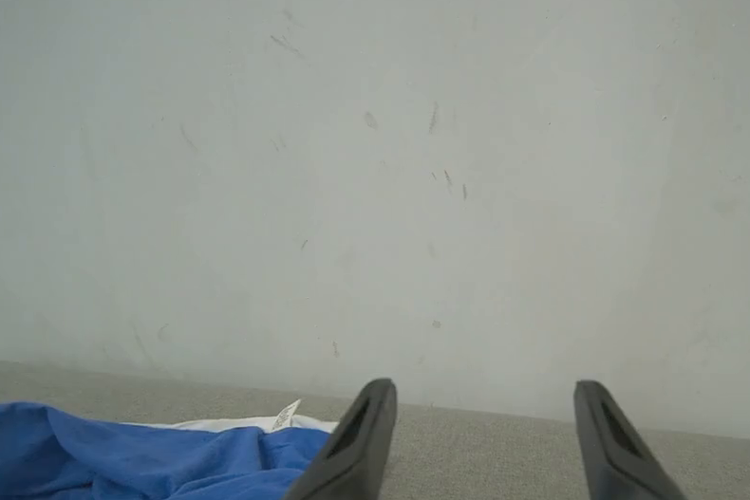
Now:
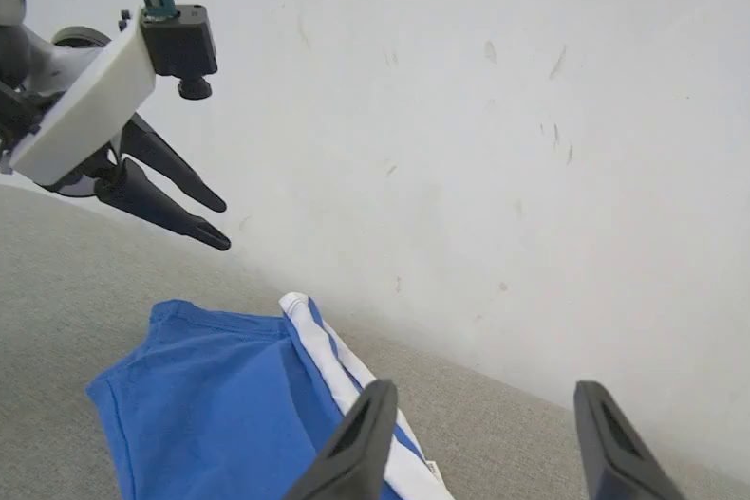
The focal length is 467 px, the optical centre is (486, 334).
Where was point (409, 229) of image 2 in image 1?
[334, 294]
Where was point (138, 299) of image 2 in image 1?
hidden
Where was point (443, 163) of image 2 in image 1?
[353, 225]
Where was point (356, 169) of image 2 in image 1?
[268, 251]
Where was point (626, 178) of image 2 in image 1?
[519, 200]
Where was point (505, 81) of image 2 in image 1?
[392, 141]
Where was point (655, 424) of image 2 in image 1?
hidden
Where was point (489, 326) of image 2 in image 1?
[434, 365]
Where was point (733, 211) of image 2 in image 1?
[614, 205]
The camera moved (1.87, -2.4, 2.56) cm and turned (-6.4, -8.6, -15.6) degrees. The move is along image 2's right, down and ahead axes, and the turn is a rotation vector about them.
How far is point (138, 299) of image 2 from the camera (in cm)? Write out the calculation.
Same point in image 1: hidden, so can't triangulate
Depth ≈ 38.2 cm
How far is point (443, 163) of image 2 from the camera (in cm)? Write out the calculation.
Same point in image 1: (353, 225)
Lens distortion: small
Corrected for the turn = (353, 225) rotated by (6.4, 8.6, 15.6) degrees = (463, 149)
Disparity in x = 463 − 443 = 20 px
Pixels from centre = 463 − 486 = -23 px
Depth = (focal length × move right − pixels from centre × move ahead) / disparity = (467 × 1.87 − (-23) × 2.56) / 20 = (873.29 − (-58.88)) / 20 = 932.17 / 20 = 46.6 cm
